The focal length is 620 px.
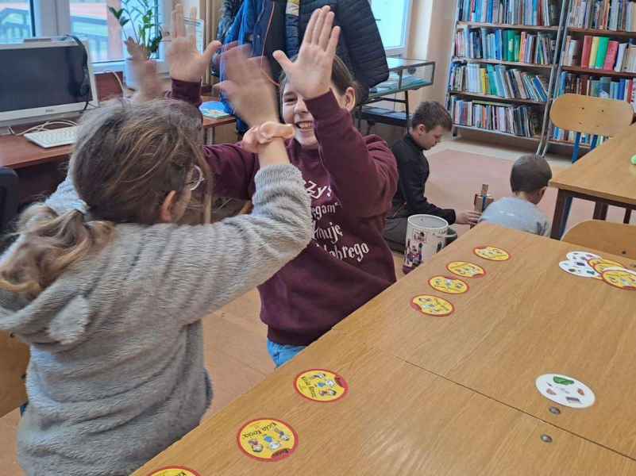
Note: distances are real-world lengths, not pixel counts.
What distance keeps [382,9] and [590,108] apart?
9.25ft

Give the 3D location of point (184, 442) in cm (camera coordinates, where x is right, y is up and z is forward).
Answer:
(-18, -27, 83)

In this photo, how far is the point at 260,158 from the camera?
40.3 inches

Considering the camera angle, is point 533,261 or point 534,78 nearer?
point 533,261

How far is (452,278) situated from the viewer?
136 centimetres

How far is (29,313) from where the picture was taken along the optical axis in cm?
78

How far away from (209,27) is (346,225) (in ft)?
9.26

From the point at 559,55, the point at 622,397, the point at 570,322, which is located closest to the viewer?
the point at 622,397

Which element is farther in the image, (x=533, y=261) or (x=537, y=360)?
(x=533, y=261)

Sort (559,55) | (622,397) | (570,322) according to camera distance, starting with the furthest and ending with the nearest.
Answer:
(559,55)
(570,322)
(622,397)

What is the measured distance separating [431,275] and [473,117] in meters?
4.94

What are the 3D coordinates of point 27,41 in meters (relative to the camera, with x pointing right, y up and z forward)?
(-1.26, 0.85, 2.67)

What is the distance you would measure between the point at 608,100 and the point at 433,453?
10.3 feet

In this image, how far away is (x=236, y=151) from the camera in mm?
1418

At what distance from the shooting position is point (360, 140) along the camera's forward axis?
114 cm

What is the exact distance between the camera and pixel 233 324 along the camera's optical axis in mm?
2559

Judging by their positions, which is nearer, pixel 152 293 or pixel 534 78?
pixel 152 293

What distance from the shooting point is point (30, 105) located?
268 centimetres

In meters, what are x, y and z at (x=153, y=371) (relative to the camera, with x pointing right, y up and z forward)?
(-0.24, -0.19, 0.89)

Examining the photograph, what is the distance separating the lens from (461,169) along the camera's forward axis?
5.06m

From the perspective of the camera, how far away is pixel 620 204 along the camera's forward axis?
6.91 ft

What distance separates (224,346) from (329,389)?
1.50 m

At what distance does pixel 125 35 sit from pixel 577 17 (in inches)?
153
